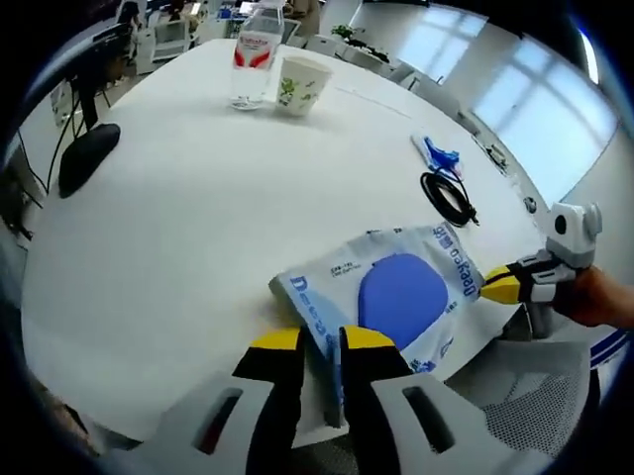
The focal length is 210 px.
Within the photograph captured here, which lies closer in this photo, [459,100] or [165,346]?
[165,346]

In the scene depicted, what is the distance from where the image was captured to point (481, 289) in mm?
171

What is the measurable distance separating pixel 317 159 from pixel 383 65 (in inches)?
133.85

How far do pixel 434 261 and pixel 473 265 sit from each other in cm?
5.3

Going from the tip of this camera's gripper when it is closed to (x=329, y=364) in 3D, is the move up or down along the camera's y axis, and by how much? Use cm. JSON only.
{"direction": "down", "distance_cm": 3.1}

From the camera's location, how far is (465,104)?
1.992 metres

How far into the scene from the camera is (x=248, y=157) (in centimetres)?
18.5

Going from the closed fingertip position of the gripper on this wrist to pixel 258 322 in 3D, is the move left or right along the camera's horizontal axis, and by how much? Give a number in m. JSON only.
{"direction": "left", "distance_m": 0.038}

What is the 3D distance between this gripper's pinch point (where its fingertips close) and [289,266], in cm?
4.1

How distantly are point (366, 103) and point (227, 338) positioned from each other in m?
0.507

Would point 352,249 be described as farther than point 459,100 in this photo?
No

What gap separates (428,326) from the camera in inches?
6.04

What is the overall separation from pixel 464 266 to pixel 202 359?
25.2 cm

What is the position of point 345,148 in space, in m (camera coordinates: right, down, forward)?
(0.028, -0.112, 0.254)

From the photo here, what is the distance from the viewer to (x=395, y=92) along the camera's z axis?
0.688 m

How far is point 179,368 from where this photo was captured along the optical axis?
0.082m

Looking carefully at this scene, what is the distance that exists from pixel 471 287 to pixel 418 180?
0.176m

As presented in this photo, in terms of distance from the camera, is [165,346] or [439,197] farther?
[439,197]

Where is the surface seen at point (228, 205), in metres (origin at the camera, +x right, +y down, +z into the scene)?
(-0.074, -0.024, 0.151)

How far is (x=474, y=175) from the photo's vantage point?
1.591 ft

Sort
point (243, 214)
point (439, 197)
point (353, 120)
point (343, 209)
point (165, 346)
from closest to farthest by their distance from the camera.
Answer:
point (165, 346) < point (243, 214) < point (343, 209) < point (439, 197) < point (353, 120)

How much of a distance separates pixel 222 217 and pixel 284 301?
77mm

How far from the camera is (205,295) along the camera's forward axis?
0.113 m

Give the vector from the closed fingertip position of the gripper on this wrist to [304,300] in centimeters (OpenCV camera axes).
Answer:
(-0.9, -1.1, 0.1)

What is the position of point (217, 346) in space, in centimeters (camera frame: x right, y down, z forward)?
(-6.3, 6.6, 10.0)

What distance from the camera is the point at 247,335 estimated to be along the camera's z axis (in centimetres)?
11.0

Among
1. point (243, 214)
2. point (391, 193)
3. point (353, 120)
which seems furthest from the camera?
point (353, 120)
